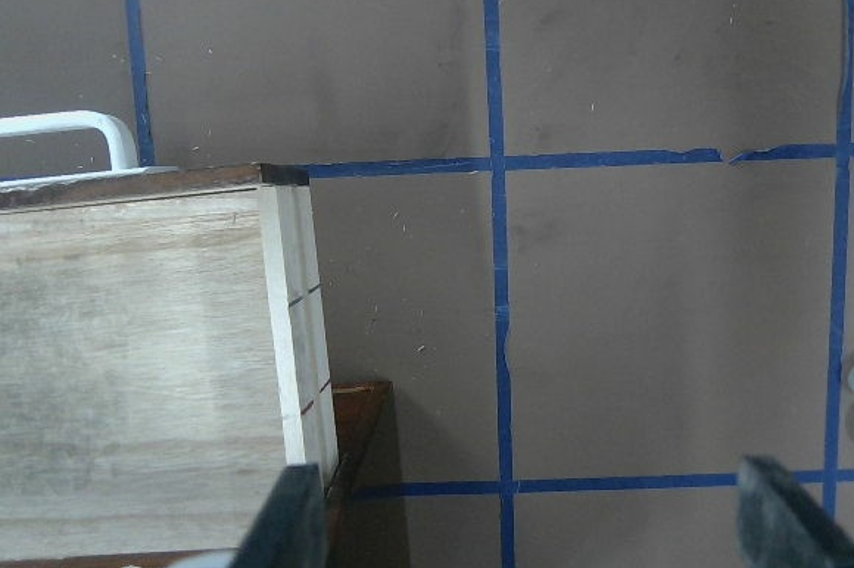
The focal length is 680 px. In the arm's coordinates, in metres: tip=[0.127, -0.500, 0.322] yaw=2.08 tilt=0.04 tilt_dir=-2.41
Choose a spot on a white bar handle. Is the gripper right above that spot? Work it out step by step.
White bar handle: at (122, 150)
Spot straight below the gripper: (499, 280)
Offset right in the picture ≈ -0.181 m
Offset up in the picture ≈ 0.088 m
Picture right, in the arm's axes = (cos(yaw), sin(yaw)) = (cos(2.08), sin(2.08)) = (-0.487, 0.873)
Picture up, in the arm's axes = (-sin(yaw), cos(yaw)) = (-0.873, -0.487)
Move = offset right × picture right + offset up × picture up = -0.181 × (-0.487, 0.873) + 0.088 × (-0.873, -0.487) = (0.011, -0.201) m
New position = tip + move = (0.127, -0.500) + (0.011, -0.201) = (0.138, -0.701) m
Distance to move = √(0.011² + (-0.201)²) = 0.201 m
Lined up (within 0.02 m)? 0.201 ≥ 0.02, so no
